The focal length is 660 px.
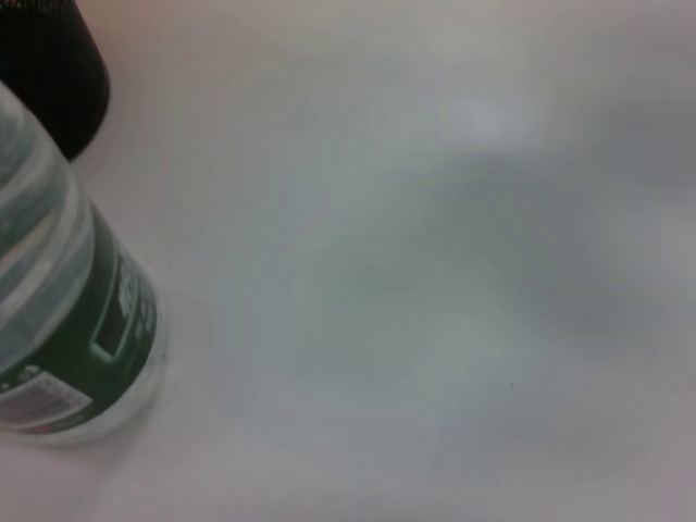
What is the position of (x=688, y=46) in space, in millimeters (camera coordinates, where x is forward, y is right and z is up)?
(269, 140, 88)

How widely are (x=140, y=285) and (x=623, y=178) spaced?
17.4cm

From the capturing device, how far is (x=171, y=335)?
22.1cm

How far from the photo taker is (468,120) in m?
0.255

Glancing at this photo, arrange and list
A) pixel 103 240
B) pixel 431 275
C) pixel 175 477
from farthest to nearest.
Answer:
pixel 431 275 > pixel 175 477 > pixel 103 240

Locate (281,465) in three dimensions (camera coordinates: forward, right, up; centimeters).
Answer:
(20.5, -1.8, -6.2)

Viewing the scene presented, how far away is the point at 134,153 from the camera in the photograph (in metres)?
0.248

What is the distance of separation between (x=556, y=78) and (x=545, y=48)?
1.5 centimetres

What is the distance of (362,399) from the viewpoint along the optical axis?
0.699 feet

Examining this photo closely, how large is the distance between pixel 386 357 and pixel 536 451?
0.179 feet

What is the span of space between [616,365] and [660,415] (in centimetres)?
2.0

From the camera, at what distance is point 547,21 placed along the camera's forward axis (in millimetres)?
273

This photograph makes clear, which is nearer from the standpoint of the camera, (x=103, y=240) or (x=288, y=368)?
(x=103, y=240)

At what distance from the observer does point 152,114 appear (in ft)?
0.836

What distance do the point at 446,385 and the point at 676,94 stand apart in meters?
0.150

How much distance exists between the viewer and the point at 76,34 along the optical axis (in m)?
0.220

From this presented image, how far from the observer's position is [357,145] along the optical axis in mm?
250

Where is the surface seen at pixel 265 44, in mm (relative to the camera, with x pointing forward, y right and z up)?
(268, -30, 89)

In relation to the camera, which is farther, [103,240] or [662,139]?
[662,139]

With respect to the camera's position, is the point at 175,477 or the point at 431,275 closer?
the point at 175,477

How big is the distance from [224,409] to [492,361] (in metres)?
0.088

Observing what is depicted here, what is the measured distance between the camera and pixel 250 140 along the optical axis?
0.823 ft

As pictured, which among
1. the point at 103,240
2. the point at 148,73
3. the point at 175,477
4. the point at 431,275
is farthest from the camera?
the point at 148,73
